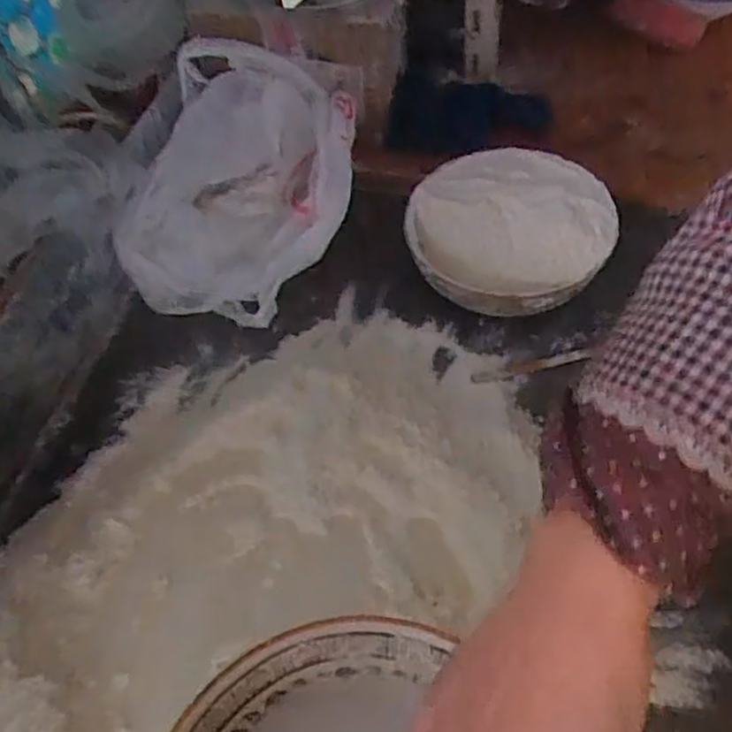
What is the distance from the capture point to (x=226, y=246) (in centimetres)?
63.8

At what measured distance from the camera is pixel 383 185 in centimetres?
72.7

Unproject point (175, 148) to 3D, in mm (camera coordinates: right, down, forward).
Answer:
(-191, -219, 674)

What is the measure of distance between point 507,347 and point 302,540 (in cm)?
25.9

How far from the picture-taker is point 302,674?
0.361 metres

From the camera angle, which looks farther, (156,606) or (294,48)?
(294,48)

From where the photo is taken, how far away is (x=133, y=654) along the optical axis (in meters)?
0.467

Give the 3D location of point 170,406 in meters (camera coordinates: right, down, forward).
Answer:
(-0.172, 0.035, 0.590)

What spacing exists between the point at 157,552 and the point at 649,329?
0.383 meters

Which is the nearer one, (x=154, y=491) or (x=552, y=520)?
(x=552, y=520)

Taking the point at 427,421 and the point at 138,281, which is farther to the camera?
the point at 138,281

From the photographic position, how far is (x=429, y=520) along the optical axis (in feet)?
1.642

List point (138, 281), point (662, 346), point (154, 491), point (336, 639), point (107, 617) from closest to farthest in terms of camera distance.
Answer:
point (662, 346) → point (336, 639) → point (107, 617) → point (154, 491) → point (138, 281)

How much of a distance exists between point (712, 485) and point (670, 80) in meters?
0.718

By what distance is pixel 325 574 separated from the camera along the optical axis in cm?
49.1

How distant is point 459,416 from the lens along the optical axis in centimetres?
55.3

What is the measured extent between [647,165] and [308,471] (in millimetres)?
505

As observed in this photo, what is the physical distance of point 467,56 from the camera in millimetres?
755

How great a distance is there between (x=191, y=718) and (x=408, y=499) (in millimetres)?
226

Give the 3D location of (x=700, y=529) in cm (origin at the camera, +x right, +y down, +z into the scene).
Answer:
(13.1, 6.4, 26.4)

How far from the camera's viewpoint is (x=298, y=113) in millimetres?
697

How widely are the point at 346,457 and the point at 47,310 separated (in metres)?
0.277

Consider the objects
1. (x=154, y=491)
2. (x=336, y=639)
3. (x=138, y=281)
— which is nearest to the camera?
(x=336, y=639)
